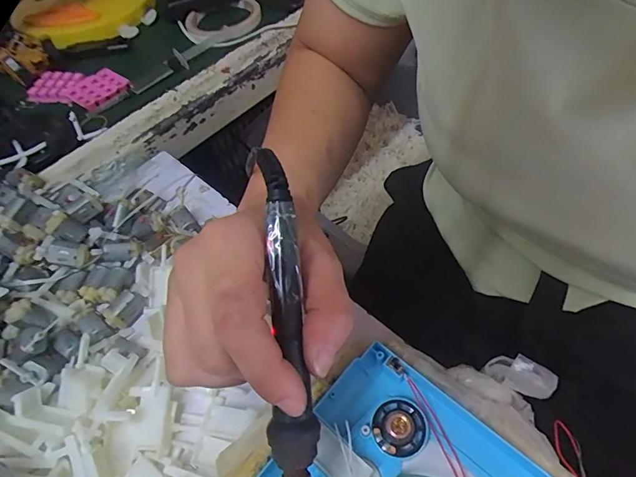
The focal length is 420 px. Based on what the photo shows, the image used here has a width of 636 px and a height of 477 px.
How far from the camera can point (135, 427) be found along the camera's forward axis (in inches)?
10.21

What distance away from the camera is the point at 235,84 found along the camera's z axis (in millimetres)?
466

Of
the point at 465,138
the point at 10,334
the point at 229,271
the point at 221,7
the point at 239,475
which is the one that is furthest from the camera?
the point at 221,7

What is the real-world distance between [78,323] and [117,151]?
179mm

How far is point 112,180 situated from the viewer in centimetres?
39.6

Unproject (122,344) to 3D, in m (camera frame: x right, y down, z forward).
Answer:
(-0.136, 0.074, 0.291)

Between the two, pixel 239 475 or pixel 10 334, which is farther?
pixel 10 334

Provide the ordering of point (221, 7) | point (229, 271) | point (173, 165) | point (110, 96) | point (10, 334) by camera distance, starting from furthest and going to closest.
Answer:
point (221, 7), point (110, 96), point (173, 165), point (10, 334), point (229, 271)

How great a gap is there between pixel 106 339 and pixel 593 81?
327mm

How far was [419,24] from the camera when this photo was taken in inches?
10.06

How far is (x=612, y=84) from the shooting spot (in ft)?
0.570

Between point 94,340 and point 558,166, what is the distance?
0.313 meters

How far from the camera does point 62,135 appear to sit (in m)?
0.415

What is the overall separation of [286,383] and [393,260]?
1.187 ft

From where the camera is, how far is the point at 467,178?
10.66 inches

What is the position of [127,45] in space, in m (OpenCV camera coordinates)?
(-0.242, -0.245, 0.534)

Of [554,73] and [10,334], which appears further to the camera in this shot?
[10,334]

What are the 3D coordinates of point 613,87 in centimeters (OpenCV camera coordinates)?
(12.3, -6.2, 17.4)

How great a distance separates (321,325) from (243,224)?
0.056m

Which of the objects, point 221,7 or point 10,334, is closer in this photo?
point 10,334

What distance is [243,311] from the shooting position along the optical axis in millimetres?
162

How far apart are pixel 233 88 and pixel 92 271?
251mm

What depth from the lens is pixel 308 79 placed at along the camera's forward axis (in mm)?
343
